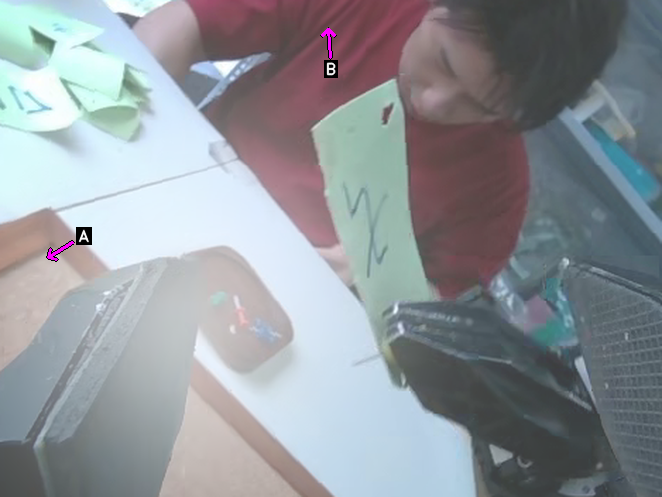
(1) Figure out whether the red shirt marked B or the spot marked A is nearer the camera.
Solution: The spot marked A sits closer.
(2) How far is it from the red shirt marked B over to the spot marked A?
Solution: Best guess: 58.4 cm.
